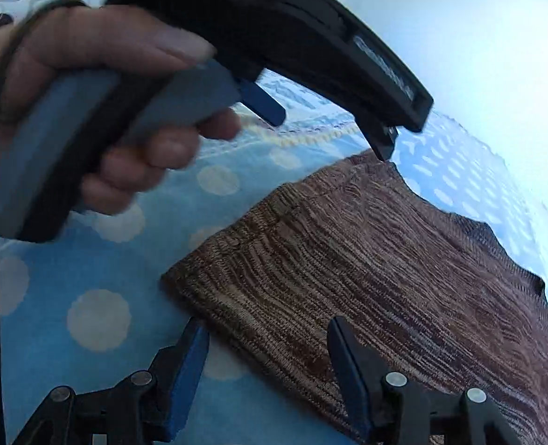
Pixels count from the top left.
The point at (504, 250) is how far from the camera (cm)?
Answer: About 25.1cm.
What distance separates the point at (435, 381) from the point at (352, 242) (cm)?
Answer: ~9.9cm
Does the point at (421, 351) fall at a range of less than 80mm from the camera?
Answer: no
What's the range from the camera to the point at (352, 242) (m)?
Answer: Maybe 0.173m.
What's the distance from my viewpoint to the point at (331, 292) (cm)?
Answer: About 14.4cm from the camera.
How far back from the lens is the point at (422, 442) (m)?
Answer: Estimated at 0.043m.
